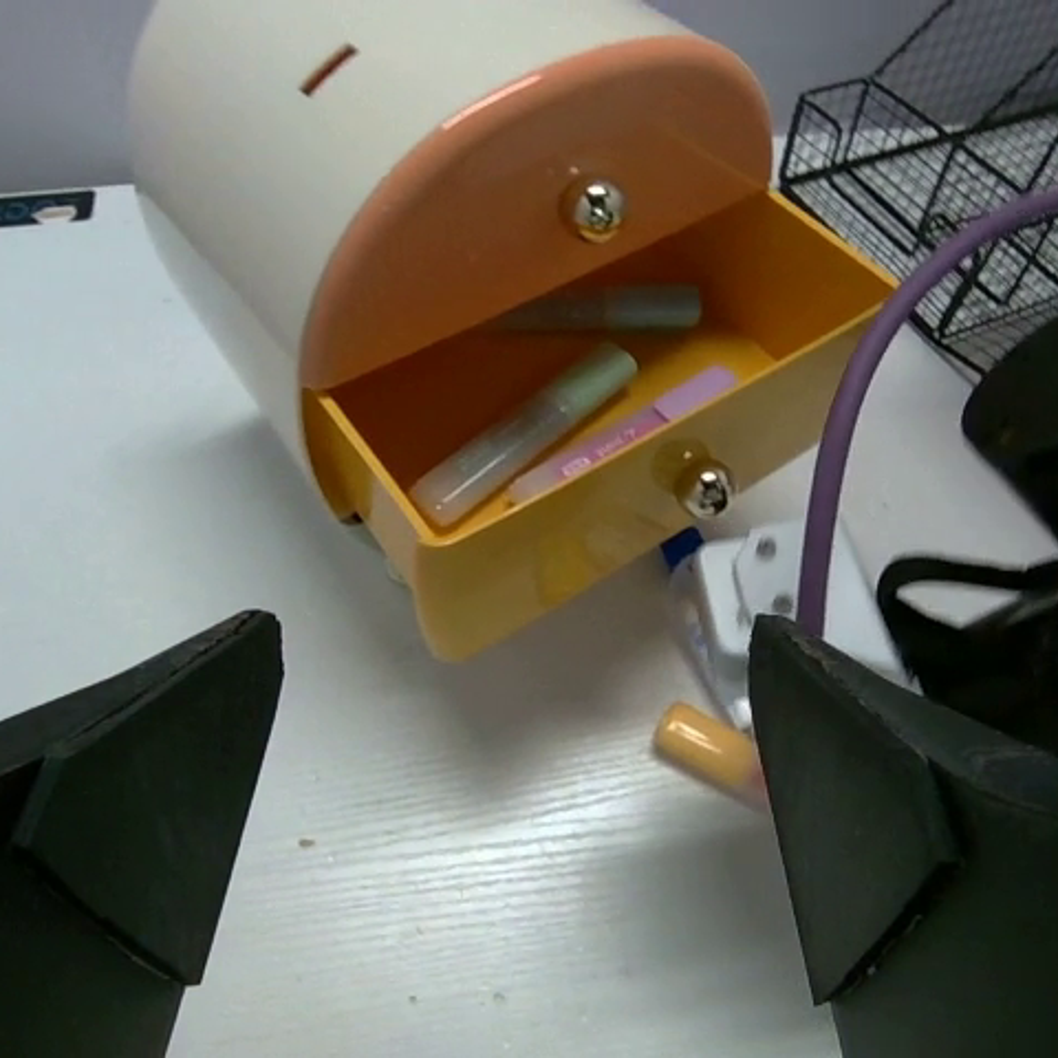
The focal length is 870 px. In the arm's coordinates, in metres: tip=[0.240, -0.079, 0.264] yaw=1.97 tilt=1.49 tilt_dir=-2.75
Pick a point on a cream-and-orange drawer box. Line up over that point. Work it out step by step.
Cream-and-orange drawer box: pixel (270, 155)
Spot straight below the gripper: (493, 924)
Error right in the picture ~ -0.084 m
Error up in the picture ~ 0.194 m
Picture right, in the arm's axes = (cos(yaw), sin(yaw)) = (cos(1.97), sin(1.97)) = (-0.389, 0.921)
Picture up, in the arm's axes = (-sin(yaw), cos(yaw)) = (-0.921, -0.389)
Move = error right * picture right + error up * picture up = -0.084 * (-0.389, 0.921) + 0.194 * (-0.921, -0.389) = (-0.146, -0.153) m
Target = tip + move = (0.240, -0.079) + (-0.146, -0.153) = (0.094, -0.232) m
Length of the move = sqrt((-0.146)**2 + (-0.153)**2) = 0.211 m
Already lined up (within 0.02 m)? 0.211 >= 0.02, so no
